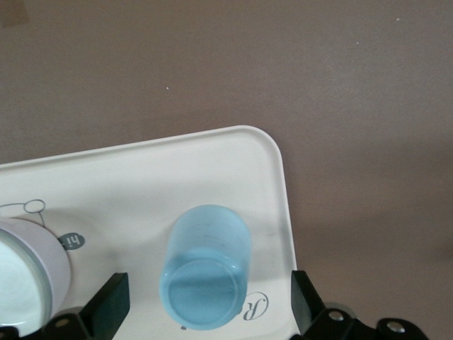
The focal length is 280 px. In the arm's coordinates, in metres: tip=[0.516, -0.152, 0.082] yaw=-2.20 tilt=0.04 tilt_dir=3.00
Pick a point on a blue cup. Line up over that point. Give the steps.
Blue cup: pixel (207, 268)
Going straight down, the gripper lands at: (211, 276)
Offset right in the picture ≈ -0.002 m
Offset up in the picture ≈ 0.005 m
Picture right, in the arm's axes = (cos(yaw), sin(yaw)) = (cos(-2.20), sin(-2.20)) = (-0.589, -0.808)
Picture up, in the arm's axes = (-sin(yaw), cos(yaw)) = (0.808, -0.589)
Move = offset right × picture right + offset up × picture up = -0.002 × (-0.589, -0.808) + 0.005 × (0.808, -0.589) = (0.005, -0.001) m
Goal = tip + move = (0.516, -0.152) + (0.005, -0.001) = (0.521, -0.153) m
Distance to move = √(0.005² + (-0.001)²) = 0.005 m
Lined up before moving (within 0.02 m)? 0.005 < 0.02, so yes
